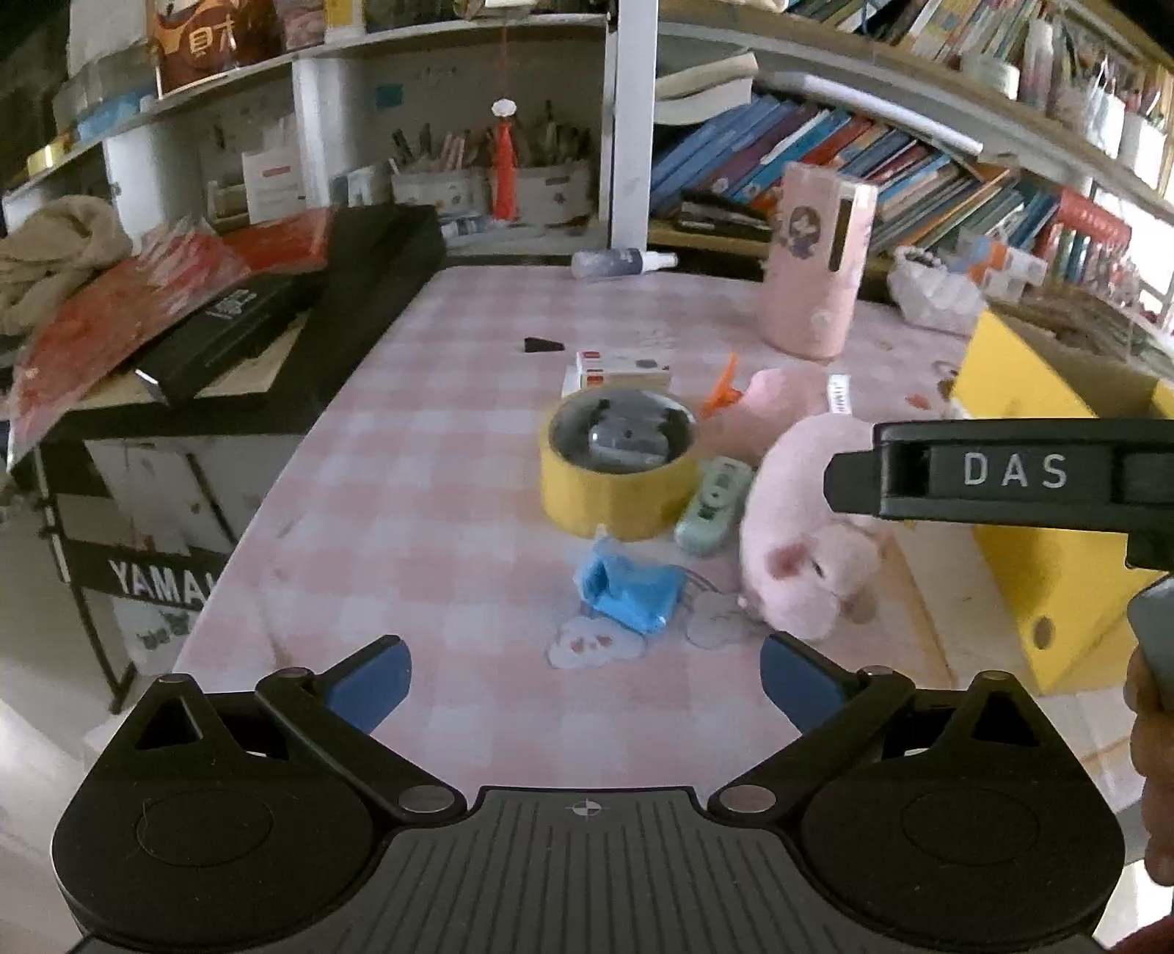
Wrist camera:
Q1. Would the tall pink humidifier need a longer hook than the pink plush pig to pull it in to the camera?
A1. Yes.

Q2. When carrying the tall pink humidifier past obstacles, does the arm need less clearance than with the blue mask?
A2. No.

Q3. With depth measured from the camera, does `depth(the spray bottle seen at column 624, row 264) < depth(the yellow tape roll)` hold?
A3. No.

Q4. If this photo were printed on thin paper and viewed through the back against a light, would the pink plush pig appear to the left or right of the spray bottle seen at column 624, row 264?
A4. Left.

